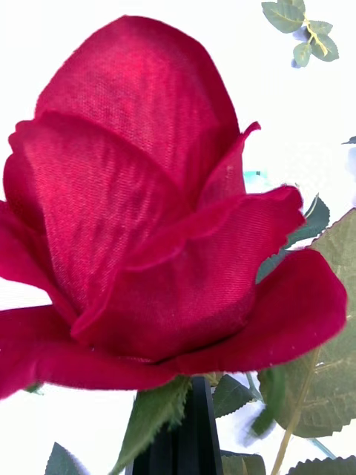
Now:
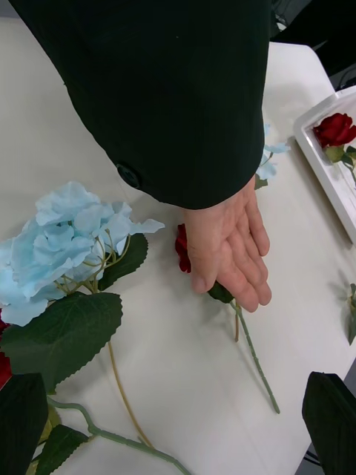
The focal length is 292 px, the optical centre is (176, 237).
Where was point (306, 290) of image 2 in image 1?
out of view
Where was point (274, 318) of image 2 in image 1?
out of view
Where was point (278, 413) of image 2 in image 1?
out of view
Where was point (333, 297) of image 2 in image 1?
out of view
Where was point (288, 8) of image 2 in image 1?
out of view
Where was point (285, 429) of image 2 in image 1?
out of view
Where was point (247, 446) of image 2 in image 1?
out of view
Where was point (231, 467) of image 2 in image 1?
out of view
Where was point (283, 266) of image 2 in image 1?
out of view
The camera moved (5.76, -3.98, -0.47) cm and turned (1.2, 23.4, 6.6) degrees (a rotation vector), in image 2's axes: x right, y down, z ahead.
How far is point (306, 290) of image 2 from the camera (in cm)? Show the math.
Same point in image 1: out of view, so can't triangulate
Estimated depth ≈ 54.7 cm
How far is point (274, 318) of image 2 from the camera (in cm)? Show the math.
Same point in image 1: out of view, so can't triangulate
Estimated depth ≈ 47.8 cm
